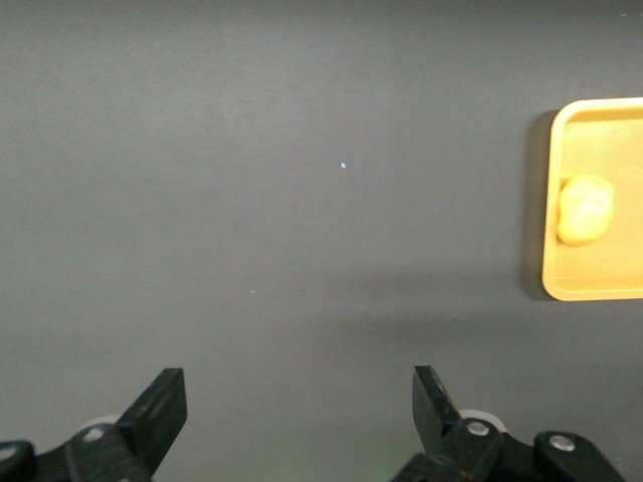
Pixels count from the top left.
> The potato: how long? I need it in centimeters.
I make the potato about 9.1 centimetres.
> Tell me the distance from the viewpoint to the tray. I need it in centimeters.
About 53.4 centimetres.
